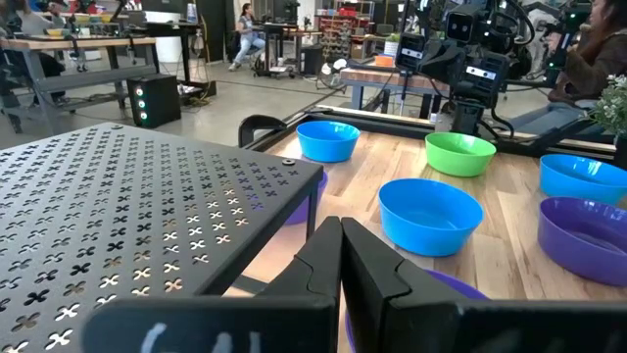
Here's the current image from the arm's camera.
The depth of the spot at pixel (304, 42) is 5777 millimetres.
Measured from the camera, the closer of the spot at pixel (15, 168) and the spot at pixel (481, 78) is the spot at pixel (15, 168).
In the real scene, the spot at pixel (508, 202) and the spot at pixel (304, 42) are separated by 5892 millimetres, point to point.
